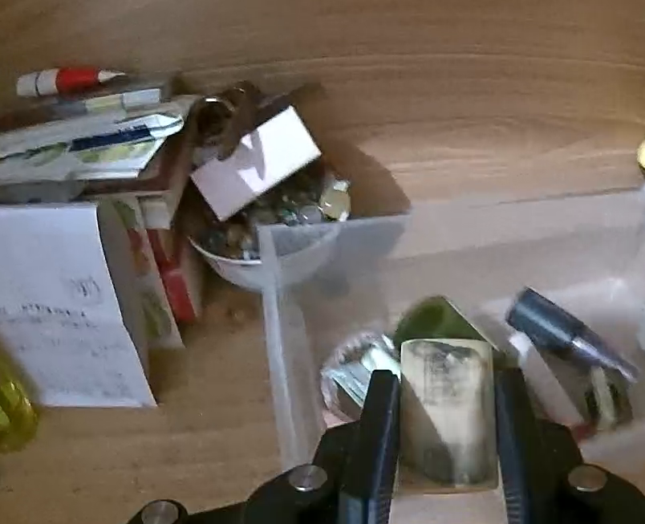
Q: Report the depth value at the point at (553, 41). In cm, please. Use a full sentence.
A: Seen from the camera, the point at (553, 41) lies at a depth of 31.9 centimeters.
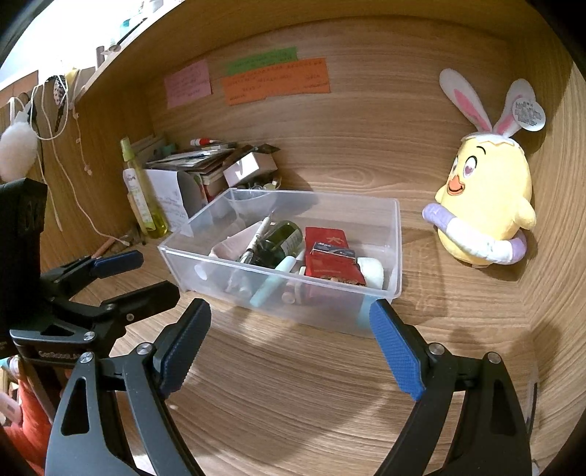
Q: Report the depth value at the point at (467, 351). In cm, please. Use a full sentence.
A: Seen from the camera, the point at (467, 351) lies at a depth of 15.4 centimeters.
